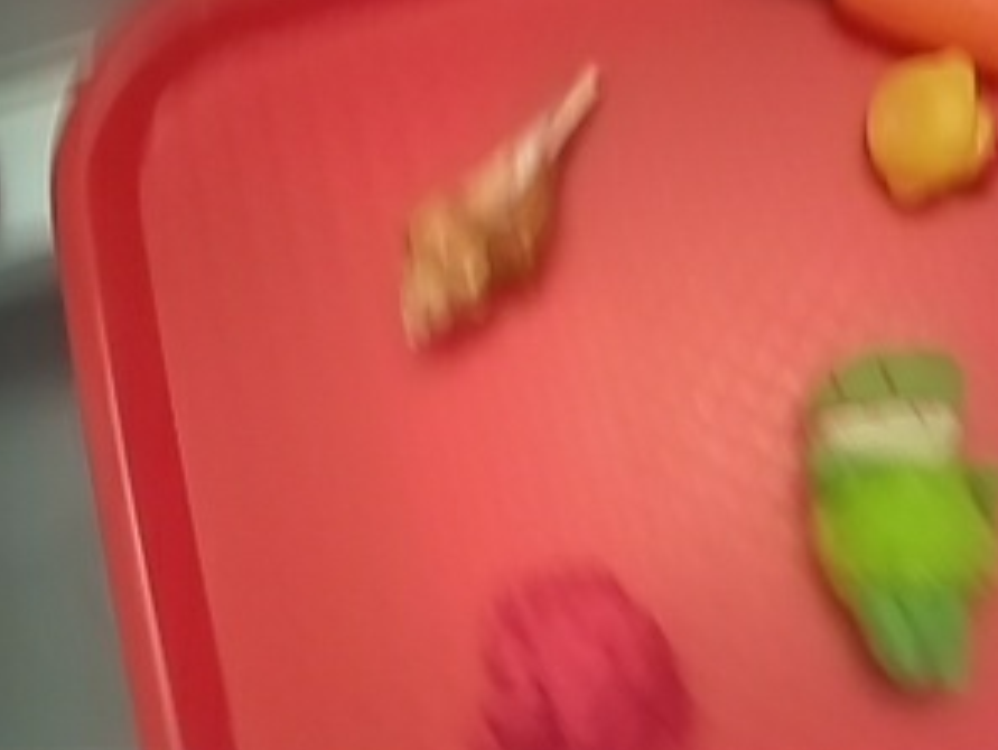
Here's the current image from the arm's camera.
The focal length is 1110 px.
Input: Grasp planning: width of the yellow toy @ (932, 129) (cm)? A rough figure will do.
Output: 3 centimetres
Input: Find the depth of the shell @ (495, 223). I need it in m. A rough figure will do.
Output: 0.28 metres
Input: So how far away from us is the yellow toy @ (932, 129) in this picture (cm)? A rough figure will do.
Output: 27 centimetres
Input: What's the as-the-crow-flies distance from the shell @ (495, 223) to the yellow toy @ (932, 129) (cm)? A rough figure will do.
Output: 11 centimetres
